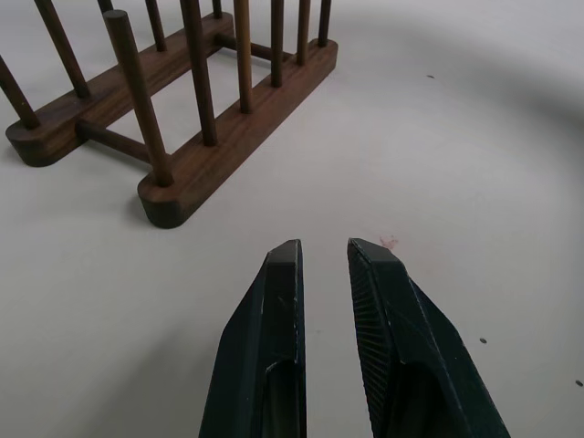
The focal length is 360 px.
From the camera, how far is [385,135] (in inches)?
9.34

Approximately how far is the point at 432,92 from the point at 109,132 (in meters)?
0.228

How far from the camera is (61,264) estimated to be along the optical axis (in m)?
0.164

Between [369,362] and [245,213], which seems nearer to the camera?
[369,362]

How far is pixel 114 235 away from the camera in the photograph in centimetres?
17.7

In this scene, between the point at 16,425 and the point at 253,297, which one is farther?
the point at 16,425

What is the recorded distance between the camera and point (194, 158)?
0.193 metres

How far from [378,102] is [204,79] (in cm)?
13.9

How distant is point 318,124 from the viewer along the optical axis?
0.804ft

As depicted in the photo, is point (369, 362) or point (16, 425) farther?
point (16, 425)

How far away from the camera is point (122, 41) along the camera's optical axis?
13.3 cm

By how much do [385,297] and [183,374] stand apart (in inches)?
3.68

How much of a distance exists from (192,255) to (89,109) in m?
0.126

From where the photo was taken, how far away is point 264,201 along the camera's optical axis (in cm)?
19.7

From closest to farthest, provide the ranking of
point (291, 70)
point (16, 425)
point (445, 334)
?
point (445, 334) → point (16, 425) → point (291, 70)

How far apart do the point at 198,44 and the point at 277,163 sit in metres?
0.080

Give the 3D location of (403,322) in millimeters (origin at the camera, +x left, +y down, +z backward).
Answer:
(-20, 19, -65)

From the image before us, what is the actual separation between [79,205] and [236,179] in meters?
0.084

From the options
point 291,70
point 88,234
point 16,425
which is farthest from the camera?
point 291,70

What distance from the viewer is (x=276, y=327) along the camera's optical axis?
64 millimetres

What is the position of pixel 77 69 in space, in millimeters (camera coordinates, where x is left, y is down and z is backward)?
(131, -92, -218)

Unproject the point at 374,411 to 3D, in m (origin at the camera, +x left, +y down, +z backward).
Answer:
(-0.017, 0.039, -0.072)

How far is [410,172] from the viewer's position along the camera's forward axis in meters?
0.214
